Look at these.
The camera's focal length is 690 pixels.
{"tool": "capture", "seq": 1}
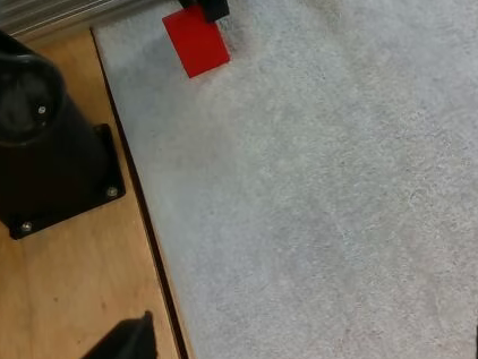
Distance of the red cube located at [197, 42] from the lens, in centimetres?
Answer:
roughly 56.6 centimetres
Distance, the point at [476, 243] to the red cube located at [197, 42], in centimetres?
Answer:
roughly 27.4 centimetres
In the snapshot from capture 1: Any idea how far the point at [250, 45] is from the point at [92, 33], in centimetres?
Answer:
roughly 16.3 centimetres
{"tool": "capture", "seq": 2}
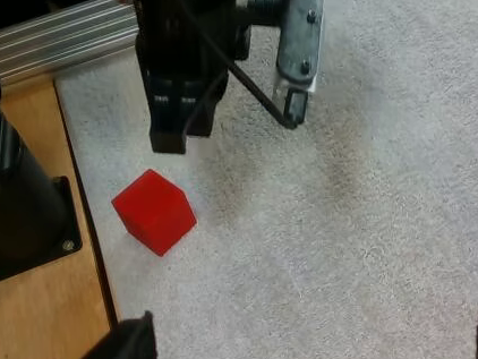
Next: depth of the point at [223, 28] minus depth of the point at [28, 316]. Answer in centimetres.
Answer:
roughly -11.2 centimetres
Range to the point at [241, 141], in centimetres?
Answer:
roughly 57.1 centimetres
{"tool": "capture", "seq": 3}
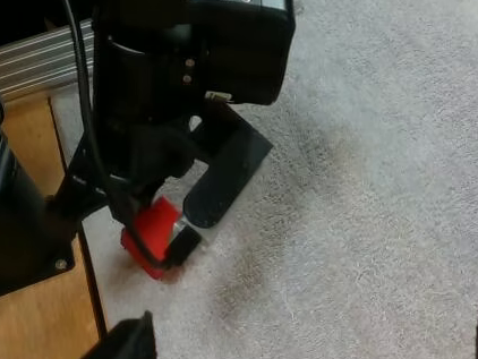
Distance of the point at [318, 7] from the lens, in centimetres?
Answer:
roughly 68.8 centimetres
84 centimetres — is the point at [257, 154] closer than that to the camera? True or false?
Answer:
true
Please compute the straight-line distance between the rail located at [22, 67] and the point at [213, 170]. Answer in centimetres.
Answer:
roughly 36.4 centimetres
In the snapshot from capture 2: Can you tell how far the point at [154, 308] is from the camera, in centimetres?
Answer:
roughly 48.9 centimetres
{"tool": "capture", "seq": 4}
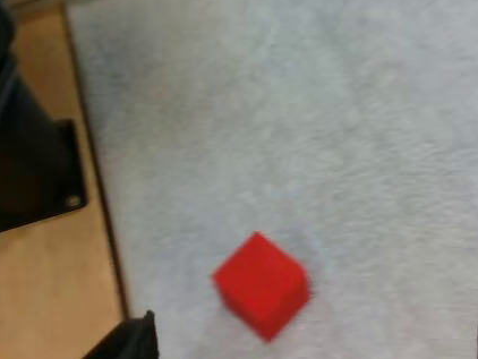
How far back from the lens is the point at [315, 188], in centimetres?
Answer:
roughly 45.4 centimetres
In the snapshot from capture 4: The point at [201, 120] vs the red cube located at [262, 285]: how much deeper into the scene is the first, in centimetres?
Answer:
roughly 11.9 centimetres
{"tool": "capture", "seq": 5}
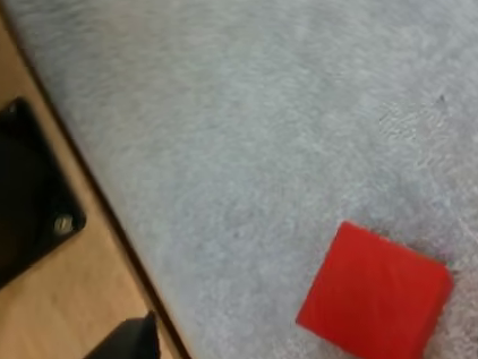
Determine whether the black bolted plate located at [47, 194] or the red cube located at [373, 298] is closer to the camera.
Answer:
the red cube
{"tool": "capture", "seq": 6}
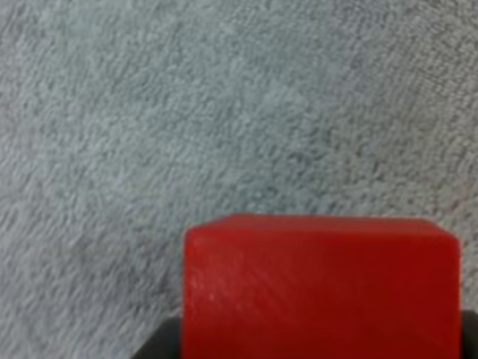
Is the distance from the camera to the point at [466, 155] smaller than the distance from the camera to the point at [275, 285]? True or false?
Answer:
false
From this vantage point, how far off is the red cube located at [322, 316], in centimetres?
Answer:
roughly 9.6 centimetres
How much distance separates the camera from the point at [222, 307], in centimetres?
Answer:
roughly 9.7 centimetres
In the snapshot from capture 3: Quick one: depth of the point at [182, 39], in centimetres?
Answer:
roughly 36.4 centimetres
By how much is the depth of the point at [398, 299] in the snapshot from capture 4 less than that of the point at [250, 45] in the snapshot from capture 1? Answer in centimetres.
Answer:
18.9 centimetres
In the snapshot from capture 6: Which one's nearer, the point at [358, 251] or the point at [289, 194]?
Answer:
the point at [358, 251]
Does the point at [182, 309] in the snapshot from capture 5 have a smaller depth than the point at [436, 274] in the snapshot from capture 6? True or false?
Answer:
false
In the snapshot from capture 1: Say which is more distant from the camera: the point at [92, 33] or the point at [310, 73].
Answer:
the point at [92, 33]
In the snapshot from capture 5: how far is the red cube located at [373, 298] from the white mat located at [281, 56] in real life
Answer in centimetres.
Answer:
roughly 12.2 centimetres
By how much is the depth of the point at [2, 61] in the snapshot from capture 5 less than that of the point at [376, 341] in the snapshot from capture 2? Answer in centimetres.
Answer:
8.8 centimetres
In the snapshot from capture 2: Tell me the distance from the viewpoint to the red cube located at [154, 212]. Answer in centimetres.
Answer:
roughly 49.0 centimetres
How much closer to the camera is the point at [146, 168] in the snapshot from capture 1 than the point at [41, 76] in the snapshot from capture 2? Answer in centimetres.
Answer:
12.4 centimetres
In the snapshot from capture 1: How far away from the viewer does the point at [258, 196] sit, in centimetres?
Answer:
roughly 50.2 centimetres
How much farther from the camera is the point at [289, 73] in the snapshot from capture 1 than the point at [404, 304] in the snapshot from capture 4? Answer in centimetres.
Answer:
16.0 centimetres
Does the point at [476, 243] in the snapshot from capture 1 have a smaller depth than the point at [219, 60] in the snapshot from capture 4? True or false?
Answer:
true
